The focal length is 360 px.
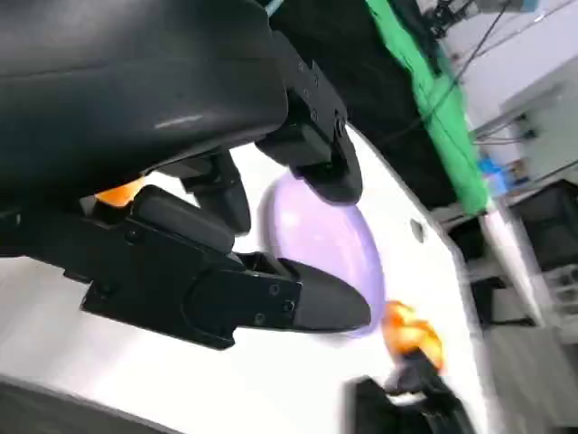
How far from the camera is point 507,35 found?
187.5 cm

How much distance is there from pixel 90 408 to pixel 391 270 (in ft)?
1.493

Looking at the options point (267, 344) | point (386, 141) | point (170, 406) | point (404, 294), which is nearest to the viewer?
point (170, 406)

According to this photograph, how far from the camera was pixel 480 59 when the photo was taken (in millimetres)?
1976

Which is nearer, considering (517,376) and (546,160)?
(546,160)

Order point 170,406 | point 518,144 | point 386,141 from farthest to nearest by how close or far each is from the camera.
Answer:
point 518,144 > point 386,141 > point 170,406

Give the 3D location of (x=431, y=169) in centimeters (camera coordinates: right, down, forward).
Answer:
(37.4, -13.4, 96.8)

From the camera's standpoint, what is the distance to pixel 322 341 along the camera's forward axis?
0.354 metres

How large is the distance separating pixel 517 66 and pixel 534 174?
3.447 feet

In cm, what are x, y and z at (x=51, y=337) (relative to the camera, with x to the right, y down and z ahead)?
(-12.4, 6.1, 18.0)

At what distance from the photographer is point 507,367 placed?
10.056 ft

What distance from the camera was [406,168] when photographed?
3.220 feet

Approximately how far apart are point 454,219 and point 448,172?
18.4cm

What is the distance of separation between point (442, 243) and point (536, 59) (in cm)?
169.2

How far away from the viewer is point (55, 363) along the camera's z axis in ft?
0.582

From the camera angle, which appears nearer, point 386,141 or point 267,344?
point 267,344

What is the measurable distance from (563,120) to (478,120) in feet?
3.162

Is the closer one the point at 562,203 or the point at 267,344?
the point at 267,344

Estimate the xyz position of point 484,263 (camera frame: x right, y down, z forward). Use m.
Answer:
(0.701, 0.167, 1.301)

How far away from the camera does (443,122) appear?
3.019 ft

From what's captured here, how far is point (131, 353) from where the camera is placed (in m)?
0.208

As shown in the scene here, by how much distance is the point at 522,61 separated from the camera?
1.931m

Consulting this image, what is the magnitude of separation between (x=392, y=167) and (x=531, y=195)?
4.562 feet
